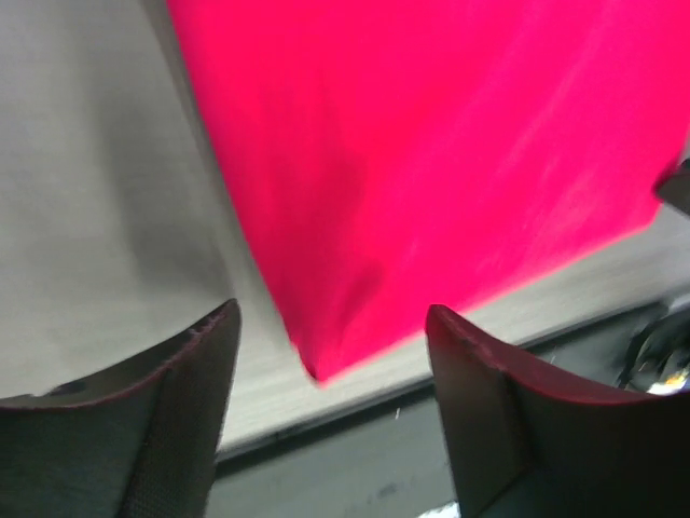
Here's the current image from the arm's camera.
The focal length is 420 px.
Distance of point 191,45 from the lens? about 11.4 centimetres
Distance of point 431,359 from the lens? about 14.2 centimetres
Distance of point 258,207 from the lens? about 14.3 centimetres
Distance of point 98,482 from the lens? about 6.2 centimetres
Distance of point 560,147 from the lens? about 19.6 centimetres
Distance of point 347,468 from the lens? about 22.9 centimetres
